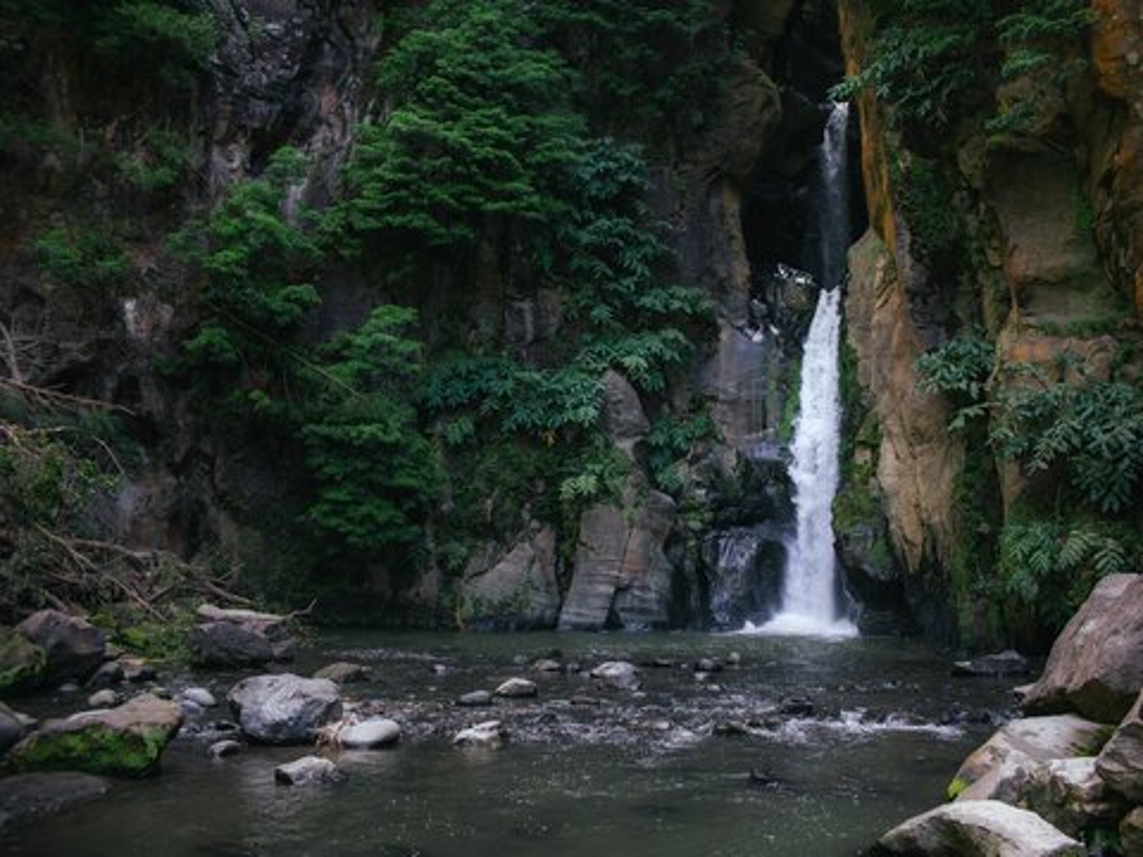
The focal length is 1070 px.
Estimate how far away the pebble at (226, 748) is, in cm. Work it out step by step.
Edge pixels: (207, 752), (241, 744)
Physical span ~ 27.4 cm
Span in pixels = sqrt((241 - 207)**2 + (752 - 744)**2) = 35 px
Distance from the camera = focal length * physical span / span in pixels = 1070 * 27.4 / 35 = 837.7 cm
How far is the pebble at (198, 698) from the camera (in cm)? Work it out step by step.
Edge pixels: (180, 691), (217, 702)
Physical span ~ 36.9 cm
Span in pixels = sqrt((217 - 180)**2 + (702 - 691)**2) = 39 px
Distance from the camera = focal length * physical span / span in pixels = 1070 * 36.9 / 39 = 1012.4 cm
